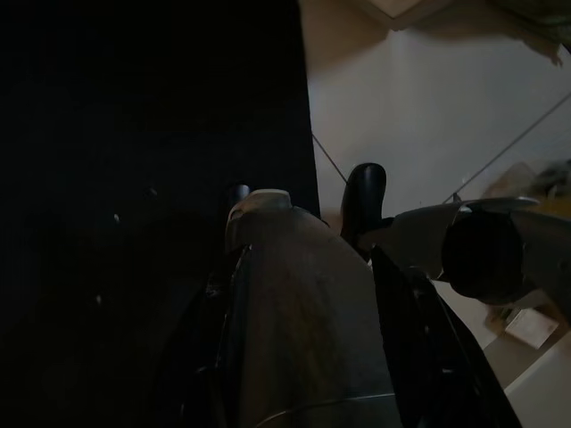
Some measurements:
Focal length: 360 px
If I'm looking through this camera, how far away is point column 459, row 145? 694 millimetres
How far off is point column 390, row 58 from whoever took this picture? 630 millimetres
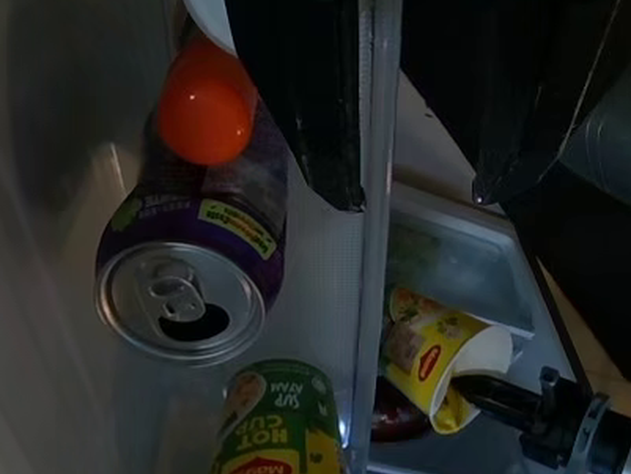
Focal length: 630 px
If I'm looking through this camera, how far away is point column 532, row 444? 455 millimetres
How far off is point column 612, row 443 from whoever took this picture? 417 millimetres
